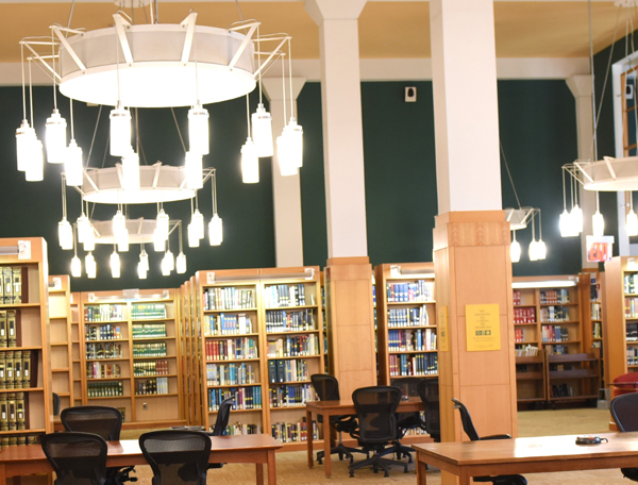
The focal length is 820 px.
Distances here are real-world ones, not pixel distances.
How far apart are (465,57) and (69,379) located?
8.64m

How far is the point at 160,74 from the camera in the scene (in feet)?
16.6

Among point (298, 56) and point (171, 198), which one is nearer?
point (171, 198)

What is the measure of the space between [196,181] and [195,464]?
2.15 meters

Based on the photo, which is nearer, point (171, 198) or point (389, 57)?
point (171, 198)

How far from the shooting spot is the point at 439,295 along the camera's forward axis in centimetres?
773

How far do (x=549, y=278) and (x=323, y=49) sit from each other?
22.4 feet

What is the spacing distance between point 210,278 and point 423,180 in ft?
22.7

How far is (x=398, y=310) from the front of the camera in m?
11.9

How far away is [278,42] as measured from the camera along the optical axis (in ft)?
47.5

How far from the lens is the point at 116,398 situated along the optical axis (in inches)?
603

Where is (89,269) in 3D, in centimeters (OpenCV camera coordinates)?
(-366, 43, 1309)

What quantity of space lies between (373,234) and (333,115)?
5.67 metres

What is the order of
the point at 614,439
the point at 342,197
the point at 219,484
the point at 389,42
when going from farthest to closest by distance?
the point at 389,42 → the point at 342,197 → the point at 219,484 → the point at 614,439

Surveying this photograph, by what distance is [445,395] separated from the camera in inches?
299

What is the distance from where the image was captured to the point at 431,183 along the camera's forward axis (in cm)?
1680

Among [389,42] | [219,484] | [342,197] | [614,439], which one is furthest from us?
[389,42]

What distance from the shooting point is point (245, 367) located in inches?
449

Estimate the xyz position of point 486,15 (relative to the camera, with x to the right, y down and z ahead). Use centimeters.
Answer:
(161, -218, 790)

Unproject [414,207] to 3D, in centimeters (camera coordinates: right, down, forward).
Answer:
(193, -70, 1669)

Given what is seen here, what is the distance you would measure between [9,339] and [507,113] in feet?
40.2

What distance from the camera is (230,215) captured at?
1617 cm

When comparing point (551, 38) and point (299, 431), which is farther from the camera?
point (551, 38)
